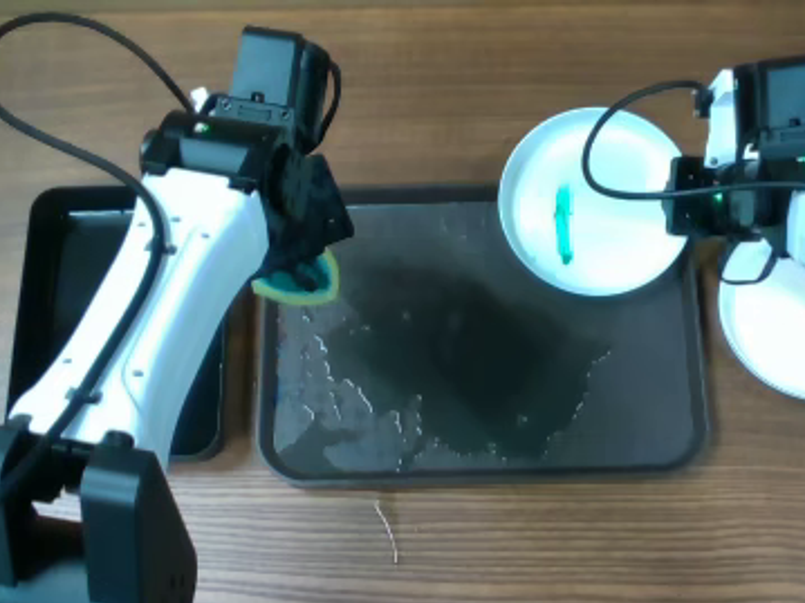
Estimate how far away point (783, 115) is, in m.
0.74
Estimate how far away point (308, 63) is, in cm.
65.5
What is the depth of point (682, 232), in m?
0.87
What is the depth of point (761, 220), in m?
0.71
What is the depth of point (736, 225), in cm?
83.1
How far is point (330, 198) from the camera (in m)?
0.76
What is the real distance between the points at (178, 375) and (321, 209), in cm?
28.3
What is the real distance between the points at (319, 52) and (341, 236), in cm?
14.3
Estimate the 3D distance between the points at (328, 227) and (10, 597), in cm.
37.4
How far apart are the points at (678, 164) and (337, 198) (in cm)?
29.3
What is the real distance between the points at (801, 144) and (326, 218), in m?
0.35
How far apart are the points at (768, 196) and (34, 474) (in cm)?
49.6
